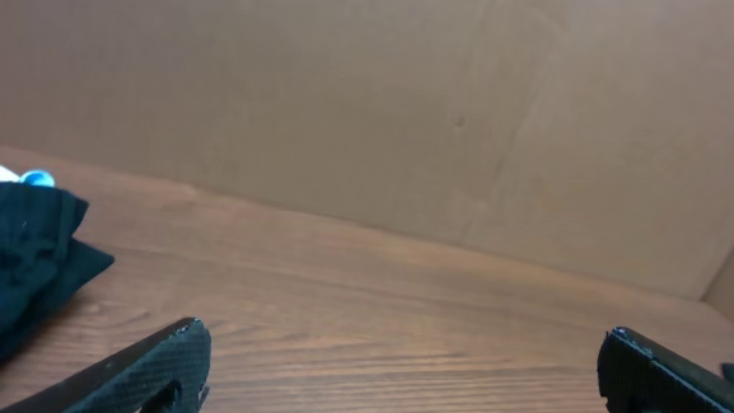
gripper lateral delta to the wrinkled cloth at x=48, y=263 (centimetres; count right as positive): -23.9
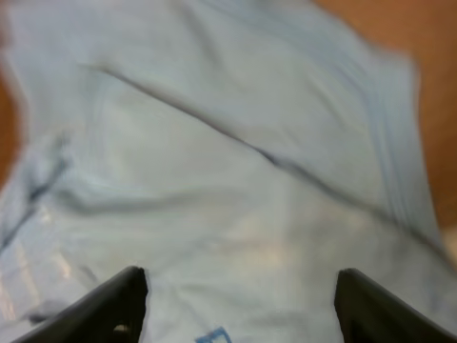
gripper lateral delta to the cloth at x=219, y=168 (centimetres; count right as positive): -1.6
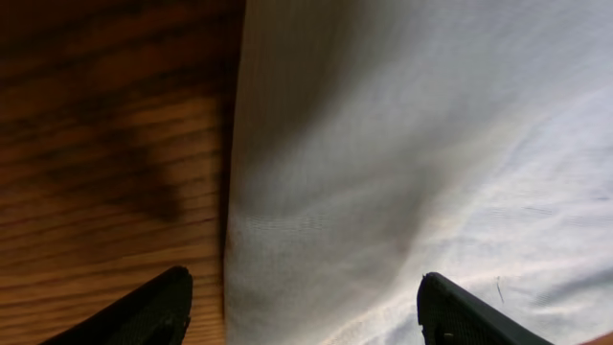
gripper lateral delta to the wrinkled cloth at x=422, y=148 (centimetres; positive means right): 3.4
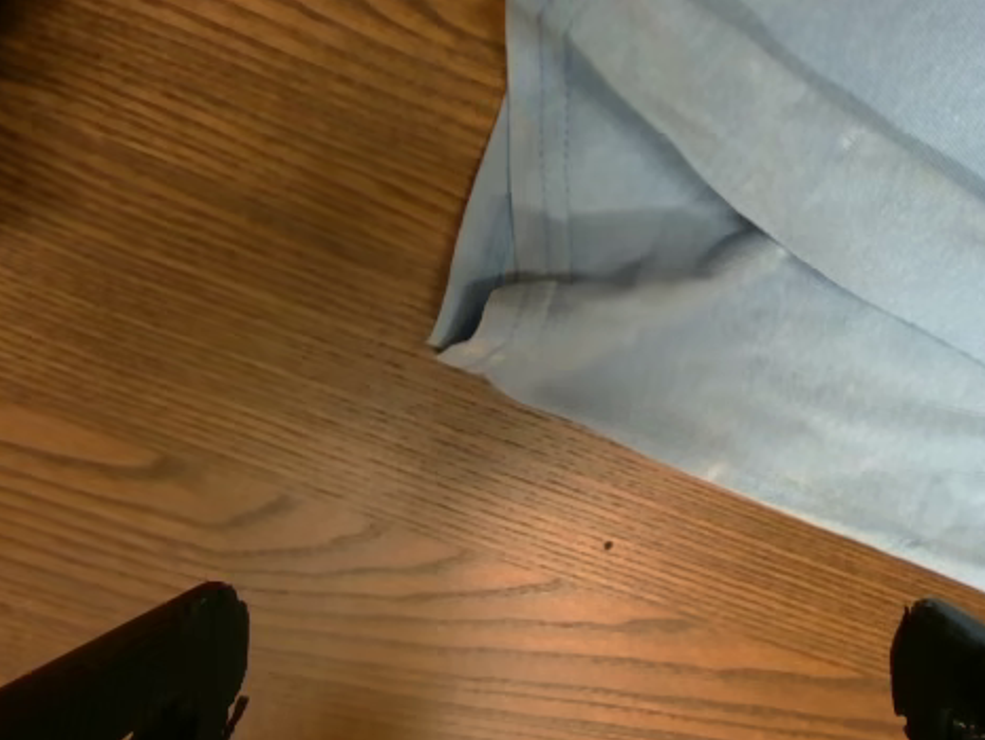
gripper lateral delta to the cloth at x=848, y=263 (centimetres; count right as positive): 7.5
